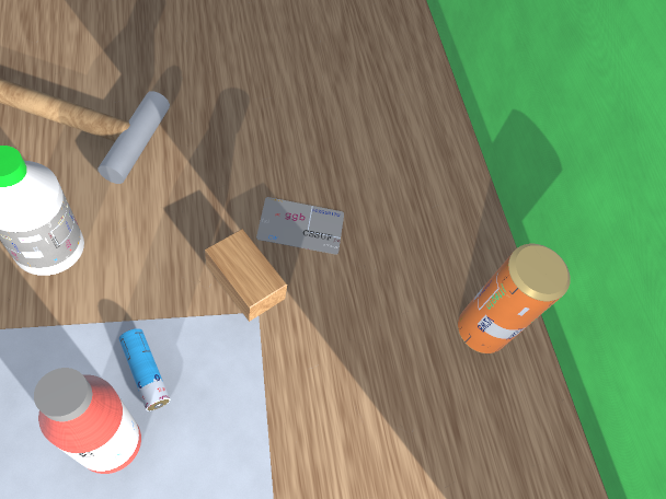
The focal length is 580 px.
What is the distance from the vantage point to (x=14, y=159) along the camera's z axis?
450 millimetres

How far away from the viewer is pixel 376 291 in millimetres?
585

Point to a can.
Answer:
[514,298]

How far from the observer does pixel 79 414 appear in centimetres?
35.3

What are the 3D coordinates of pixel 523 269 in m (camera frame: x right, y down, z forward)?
(0.154, 0.017, 0.462)

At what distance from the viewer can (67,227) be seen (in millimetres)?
515

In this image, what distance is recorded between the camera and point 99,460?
417mm

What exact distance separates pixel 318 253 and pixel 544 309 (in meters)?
0.232

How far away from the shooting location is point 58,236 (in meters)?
0.508

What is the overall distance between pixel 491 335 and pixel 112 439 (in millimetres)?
330

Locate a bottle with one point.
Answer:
(27, 211)

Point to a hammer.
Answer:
(56, 109)

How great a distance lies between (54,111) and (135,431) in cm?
35.3

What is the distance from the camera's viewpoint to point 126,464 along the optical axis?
46.7 centimetres

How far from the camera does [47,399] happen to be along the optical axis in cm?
34.5

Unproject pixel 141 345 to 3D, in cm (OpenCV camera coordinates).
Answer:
(-16.6, 8.4, 50.3)
